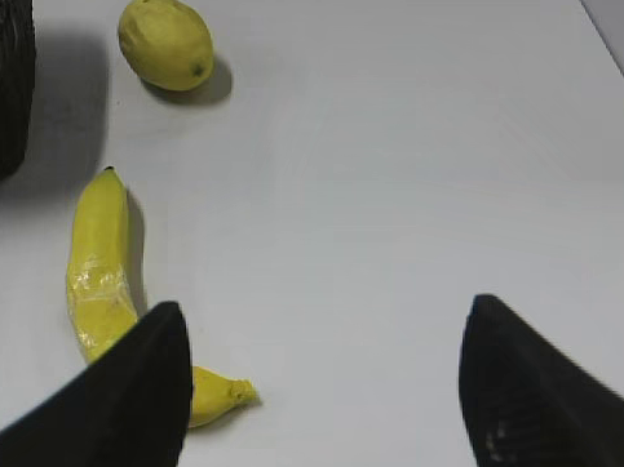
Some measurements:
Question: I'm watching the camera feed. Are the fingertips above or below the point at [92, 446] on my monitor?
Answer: above

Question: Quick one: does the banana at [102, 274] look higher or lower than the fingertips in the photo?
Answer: higher

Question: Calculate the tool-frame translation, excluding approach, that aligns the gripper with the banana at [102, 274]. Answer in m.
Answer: left: 0.123 meters, then down: 0.102 meters

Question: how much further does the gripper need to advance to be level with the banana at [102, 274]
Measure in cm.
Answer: 21.5 centimeters

